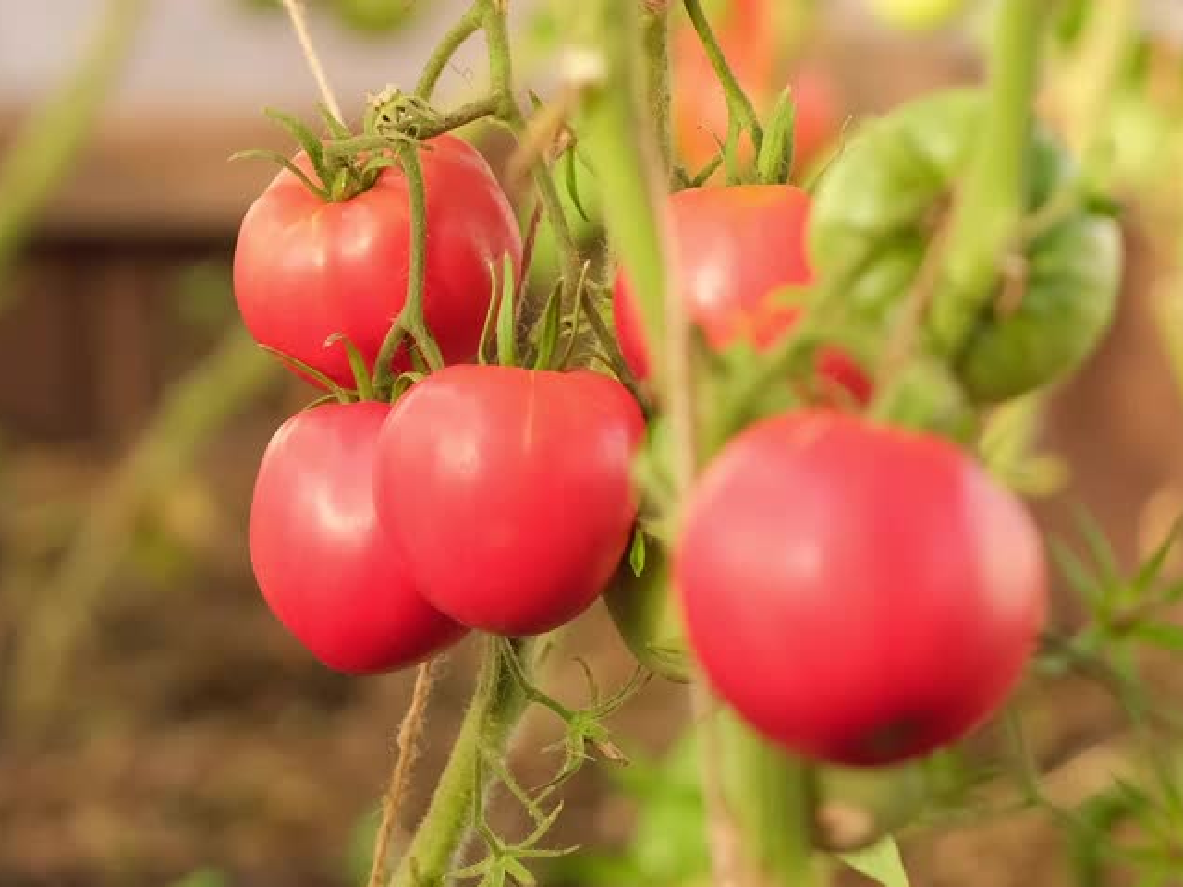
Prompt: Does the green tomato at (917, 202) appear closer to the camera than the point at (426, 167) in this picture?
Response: yep

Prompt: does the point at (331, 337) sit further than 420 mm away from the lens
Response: yep

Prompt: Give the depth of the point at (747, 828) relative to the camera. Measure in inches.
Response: 31.2

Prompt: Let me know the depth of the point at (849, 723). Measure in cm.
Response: 73.9

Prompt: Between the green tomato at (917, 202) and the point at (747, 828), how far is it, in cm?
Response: 13.1

